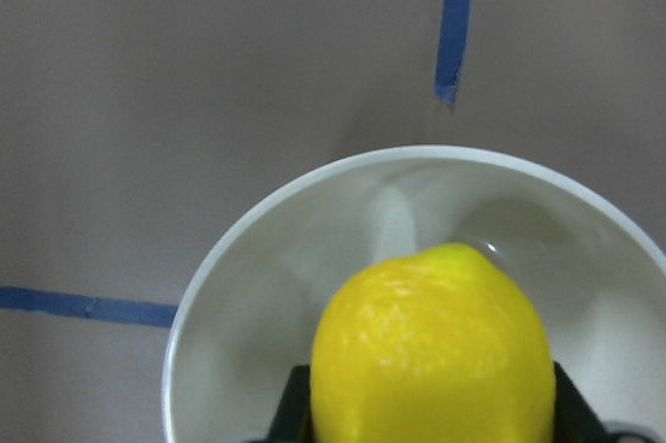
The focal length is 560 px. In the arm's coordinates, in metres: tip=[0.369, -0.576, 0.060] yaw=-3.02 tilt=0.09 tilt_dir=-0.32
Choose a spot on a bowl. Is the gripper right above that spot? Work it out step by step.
Bowl: pixel (617, 309)
Spot straight below the gripper: (424, 391)
Offset right in the picture ≈ 0.065 m
Offset up in the picture ≈ 0.013 m
Picture right, in the arm's axes = (cos(yaw), sin(yaw)) = (cos(-3.02), sin(-3.02)) = (-0.993, -0.121)
Picture up, in the arm's axes = (-sin(yaw), cos(yaw)) = (0.121, -0.993)
Move = offset right × picture right + offset up × picture up = 0.065 × (-0.993, -0.121) + 0.013 × (0.121, -0.993) = (-0.063, -0.021) m
New position = tip + move = (0.369, -0.576) + (-0.063, -0.021) = (0.306, -0.597) m
Length of the move = √((-0.063)² + (-0.021)²) = 0.066 m
Lined up (within 0.02 m)? 0.066 ≥ 0.02, so no
